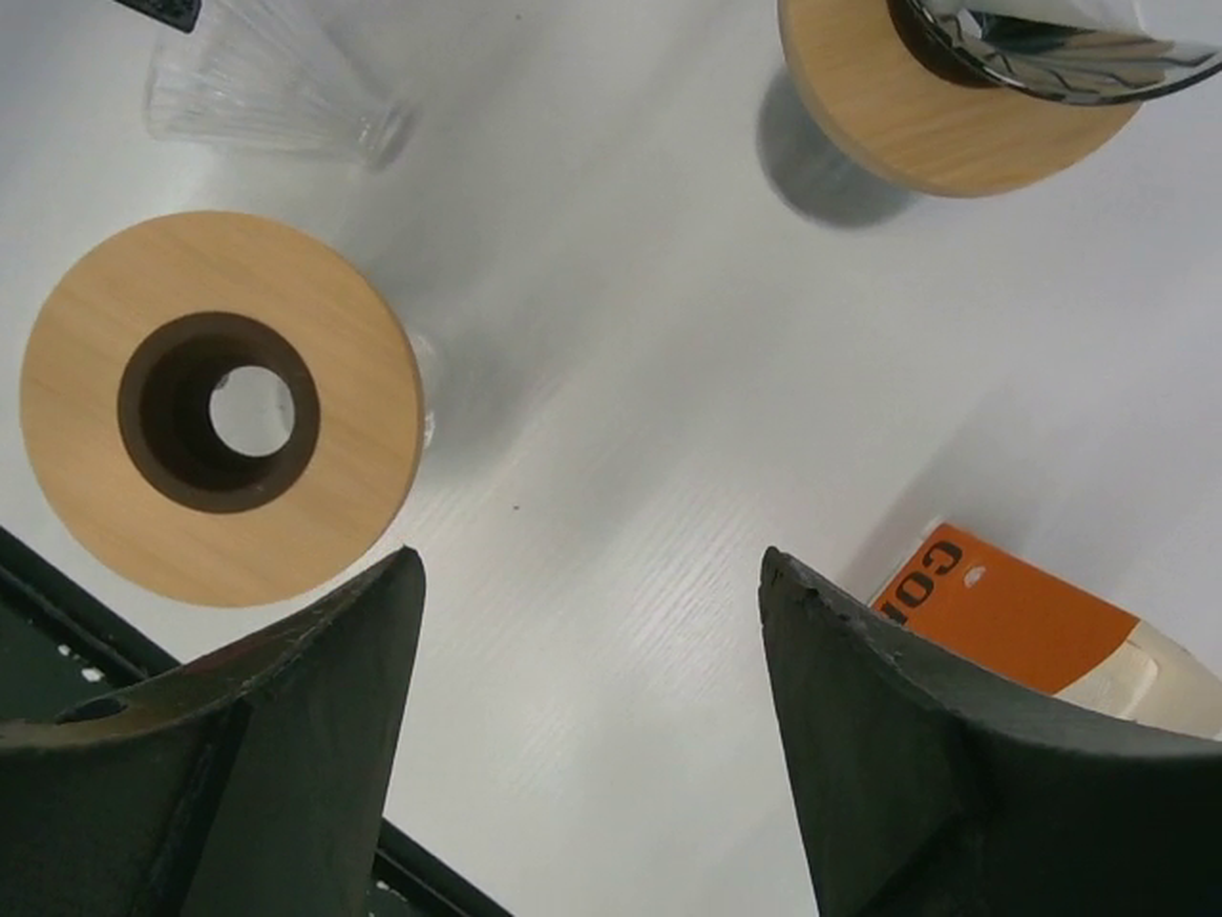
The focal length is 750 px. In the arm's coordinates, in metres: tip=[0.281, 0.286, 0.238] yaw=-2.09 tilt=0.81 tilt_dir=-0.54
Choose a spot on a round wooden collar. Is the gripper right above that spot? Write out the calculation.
Round wooden collar: pixel (188, 297)
Spot straight below the gripper: (584, 478)
Gap right in the picture ≈ -0.119 m
Gap up in the picture ≈ 0.063 m
Picture right, in the arm's axes = (cos(yaw), sin(yaw)) = (cos(-2.09), sin(-2.09)) = (-0.496, -0.868)
Picture up, in the arm's axes = (-sin(yaw), cos(yaw)) = (0.868, -0.496)
Move = gap right × picture right + gap up × picture up = -0.119 × (-0.496, -0.868) + 0.063 × (0.868, -0.496) = (0.114, 0.072) m
Goal = tip + move = (0.281, 0.286) + (0.114, 0.072) = (0.395, 0.358) m
Length of the move = √(0.114² + 0.072²) = 0.135 m
Lined up (within 0.02 m)? 0.135 ≥ 0.02, so no
